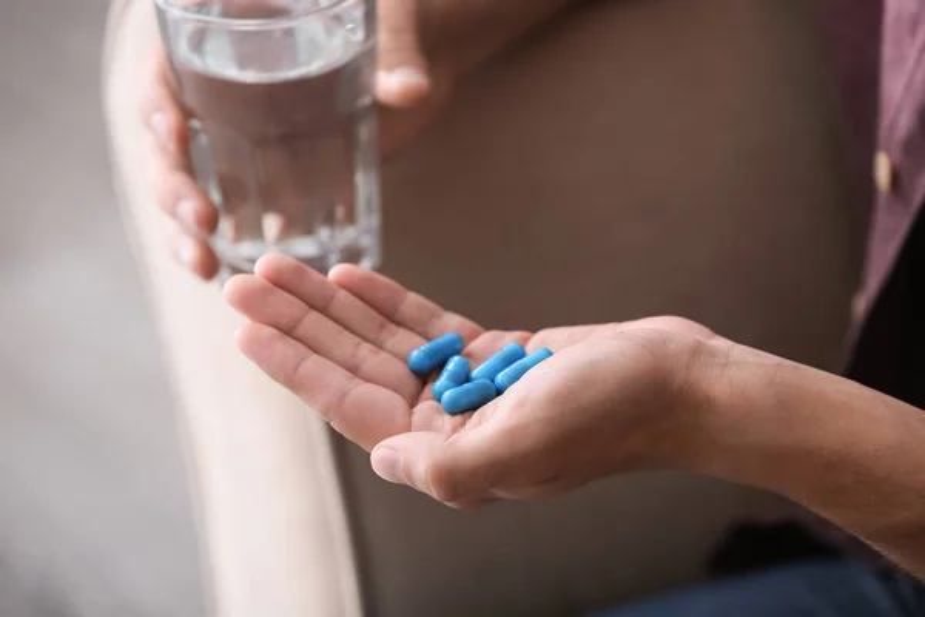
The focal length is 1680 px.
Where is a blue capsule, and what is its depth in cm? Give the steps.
Position in the image: (500, 361)
Endpoints: (472, 380), (523, 346)
Span in pixels = sqrt((523 - 472)^2 + (380 - 346)^2) = 61 px
Physical span: about 2.2 cm
Distance from the camera = focal length * physical span / span in pixels = 1680 * 2.2 / 61 = 60.6 cm
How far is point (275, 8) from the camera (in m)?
0.644
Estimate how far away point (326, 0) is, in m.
0.639
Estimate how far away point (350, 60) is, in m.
0.644
